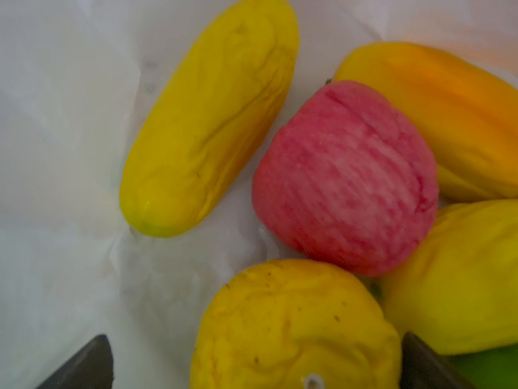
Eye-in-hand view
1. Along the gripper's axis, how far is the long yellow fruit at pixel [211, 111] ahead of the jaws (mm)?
Estimated 46 millimeters.
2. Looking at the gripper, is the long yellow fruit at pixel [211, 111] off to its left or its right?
Pretty sure it's left.
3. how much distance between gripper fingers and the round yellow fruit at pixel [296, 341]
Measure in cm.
That's about 2.8 centimeters.
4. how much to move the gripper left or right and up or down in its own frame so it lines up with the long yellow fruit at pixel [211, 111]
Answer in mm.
Move the gripper 14 millimeters to the left and 61 millimeters up.
